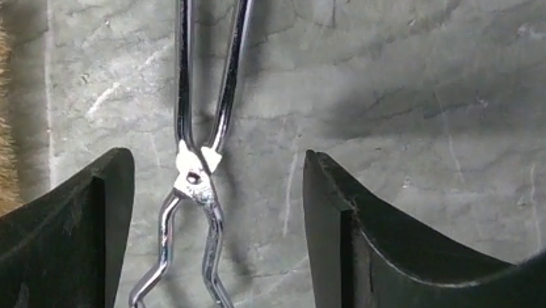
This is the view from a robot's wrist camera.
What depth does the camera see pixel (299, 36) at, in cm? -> 14.6 centimetres
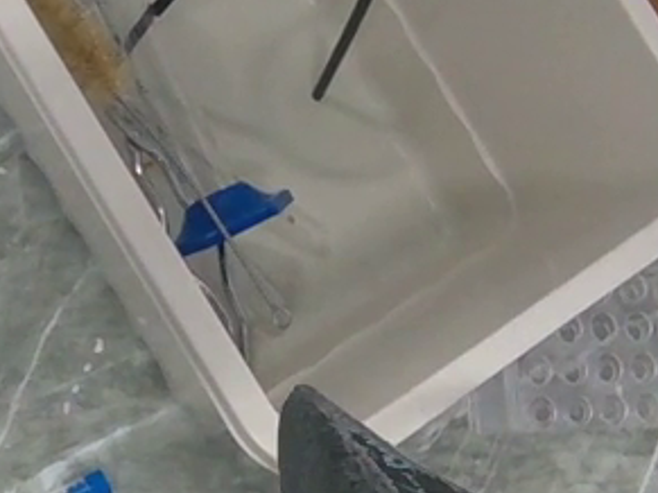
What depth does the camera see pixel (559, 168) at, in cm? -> 43.9 centimetres
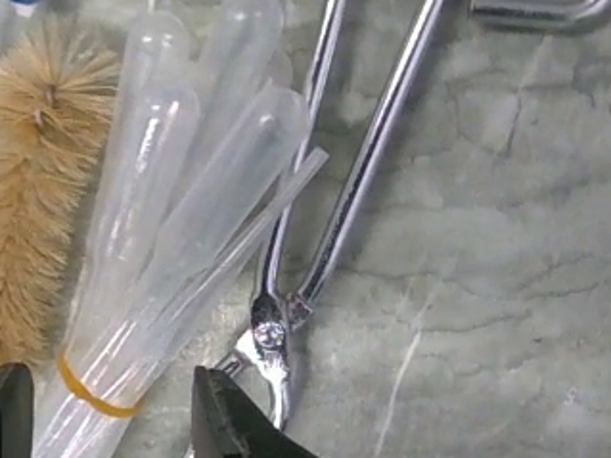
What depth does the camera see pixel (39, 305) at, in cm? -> 18.8 centimetres
